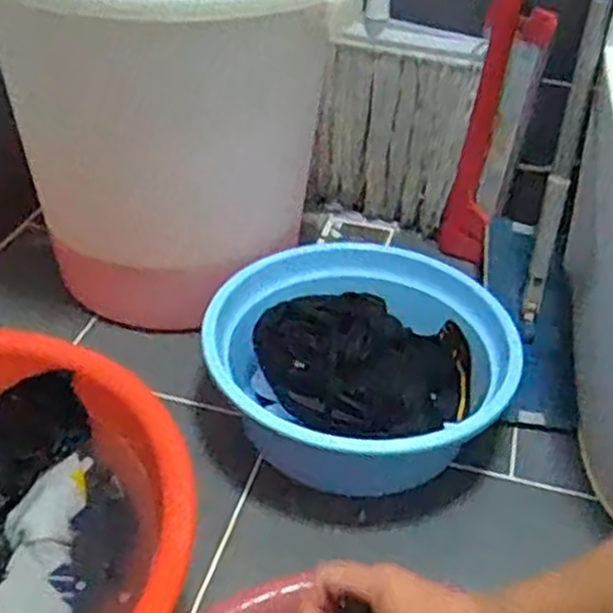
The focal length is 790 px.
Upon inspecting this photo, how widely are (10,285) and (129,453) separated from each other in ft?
1.69

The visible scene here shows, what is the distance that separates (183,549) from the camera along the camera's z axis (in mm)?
671

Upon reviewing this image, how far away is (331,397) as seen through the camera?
3.126 feet

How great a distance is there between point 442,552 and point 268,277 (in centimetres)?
40.9

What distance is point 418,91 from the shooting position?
128.7 centimetres

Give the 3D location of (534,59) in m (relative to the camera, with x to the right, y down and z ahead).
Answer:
(0.363, -0.391, 1.245)

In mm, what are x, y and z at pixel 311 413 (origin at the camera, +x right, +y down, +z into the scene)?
(7, 130, 961)

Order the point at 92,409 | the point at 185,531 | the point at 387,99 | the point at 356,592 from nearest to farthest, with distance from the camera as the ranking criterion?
the point at 356,592
the point at 185,531
the point at 92,409
the point at 387,99

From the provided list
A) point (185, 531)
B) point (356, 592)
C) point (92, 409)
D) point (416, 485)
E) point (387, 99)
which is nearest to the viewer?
point (356, 592)

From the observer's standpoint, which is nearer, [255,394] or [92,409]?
[92,409]

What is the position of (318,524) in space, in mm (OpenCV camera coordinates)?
(14, 251, 909)

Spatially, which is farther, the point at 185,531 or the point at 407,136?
the point at 407,136

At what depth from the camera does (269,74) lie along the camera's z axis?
52.73 inches

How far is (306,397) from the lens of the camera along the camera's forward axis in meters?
0.96

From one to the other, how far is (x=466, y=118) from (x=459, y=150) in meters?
0.06

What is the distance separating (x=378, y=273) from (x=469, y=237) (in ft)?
1.16

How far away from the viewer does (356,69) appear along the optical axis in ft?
4.30

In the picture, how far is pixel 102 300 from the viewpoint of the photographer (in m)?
1.17

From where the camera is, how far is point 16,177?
1181 mm

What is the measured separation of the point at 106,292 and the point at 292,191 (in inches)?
17.13

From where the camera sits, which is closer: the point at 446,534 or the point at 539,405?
the point at 446,534

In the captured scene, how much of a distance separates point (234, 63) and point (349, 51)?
193 mm

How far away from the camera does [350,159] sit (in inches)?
55.43
